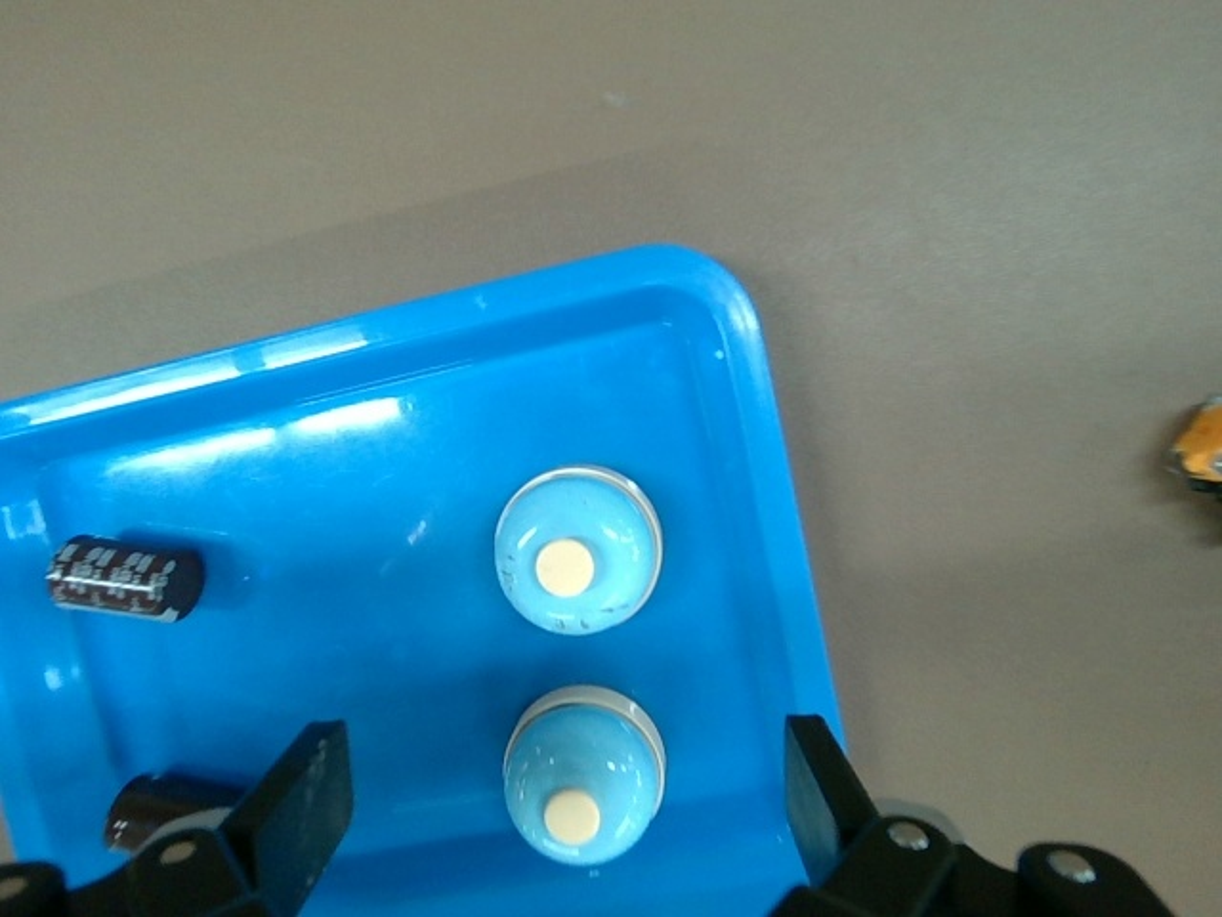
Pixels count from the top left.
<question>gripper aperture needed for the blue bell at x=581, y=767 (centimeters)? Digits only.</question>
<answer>6.1</answer>
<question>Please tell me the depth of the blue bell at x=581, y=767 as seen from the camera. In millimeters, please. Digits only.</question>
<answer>265</answer>
